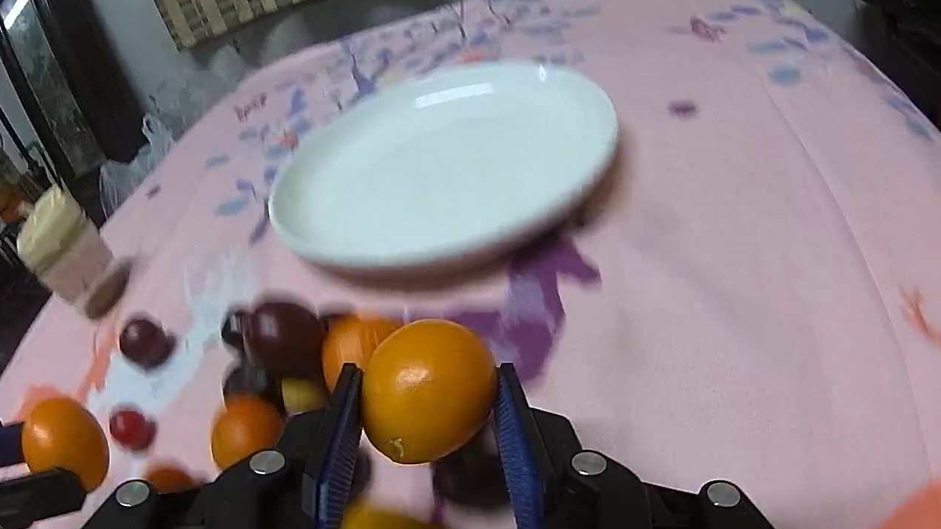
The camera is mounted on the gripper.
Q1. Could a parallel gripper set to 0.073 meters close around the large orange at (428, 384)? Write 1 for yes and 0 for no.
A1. 1

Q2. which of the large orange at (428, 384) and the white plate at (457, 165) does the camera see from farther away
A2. white plate

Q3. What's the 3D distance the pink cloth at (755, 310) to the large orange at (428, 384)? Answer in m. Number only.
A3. 0.167

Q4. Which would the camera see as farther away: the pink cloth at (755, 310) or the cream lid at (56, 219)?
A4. cream lid

